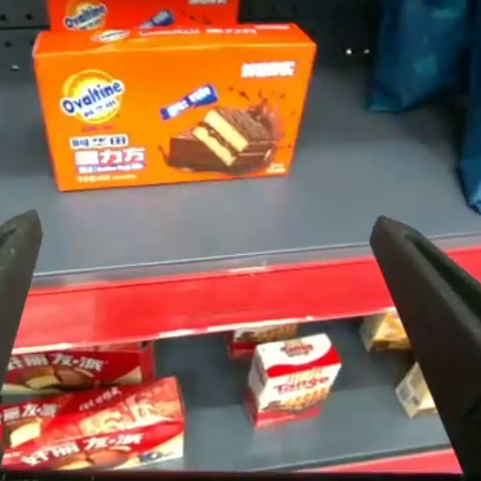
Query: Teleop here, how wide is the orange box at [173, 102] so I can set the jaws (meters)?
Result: About 0.103m, judging by the image.
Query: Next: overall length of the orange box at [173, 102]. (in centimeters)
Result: Around 17.5cm long.
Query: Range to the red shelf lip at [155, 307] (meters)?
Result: Around 0.274m.
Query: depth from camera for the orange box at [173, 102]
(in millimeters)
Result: The depth is 288mm.
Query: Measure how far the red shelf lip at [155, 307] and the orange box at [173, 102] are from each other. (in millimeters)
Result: The distance is about 135mm.
